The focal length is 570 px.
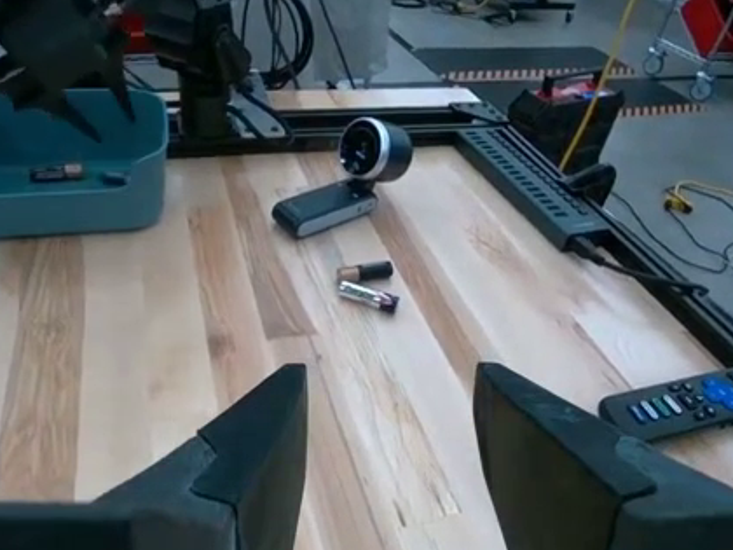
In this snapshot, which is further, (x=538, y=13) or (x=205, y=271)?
(x=538, y=13)

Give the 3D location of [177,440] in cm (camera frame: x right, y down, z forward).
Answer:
(-12.0, 10.5, 34.8)

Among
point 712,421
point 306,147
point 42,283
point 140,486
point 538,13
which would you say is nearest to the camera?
point 140,486

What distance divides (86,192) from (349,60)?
222.4cm

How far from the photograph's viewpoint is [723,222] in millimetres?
2545

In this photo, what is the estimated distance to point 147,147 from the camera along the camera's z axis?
0.57 m

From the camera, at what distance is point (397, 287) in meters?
0.50

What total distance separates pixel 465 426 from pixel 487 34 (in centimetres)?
435.6

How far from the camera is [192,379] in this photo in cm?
38.7

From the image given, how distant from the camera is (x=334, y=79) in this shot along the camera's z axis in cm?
245.7

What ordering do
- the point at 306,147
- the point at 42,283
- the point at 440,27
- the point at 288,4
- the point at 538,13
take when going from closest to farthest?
the point at 42,283
the point at 306,147
the point at 288,4
the point at 440,27
the point at 538,13

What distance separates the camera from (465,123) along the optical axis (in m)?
0.75

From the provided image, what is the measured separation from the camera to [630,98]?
11.784 ft

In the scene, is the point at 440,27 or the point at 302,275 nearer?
the point at 302,275

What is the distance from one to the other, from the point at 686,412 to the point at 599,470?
0.40 metres

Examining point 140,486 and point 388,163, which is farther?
point 388,163

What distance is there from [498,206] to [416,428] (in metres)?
0.32

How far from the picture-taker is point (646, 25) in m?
4.52

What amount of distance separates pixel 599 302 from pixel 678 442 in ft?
0.48

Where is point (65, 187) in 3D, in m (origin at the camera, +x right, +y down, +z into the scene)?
(-0.294, -0.085, 0.535)

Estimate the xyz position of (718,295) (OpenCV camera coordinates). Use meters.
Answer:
(1.279, 0.078, 2.120)

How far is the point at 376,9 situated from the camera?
2.42m

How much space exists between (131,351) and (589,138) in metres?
2.31
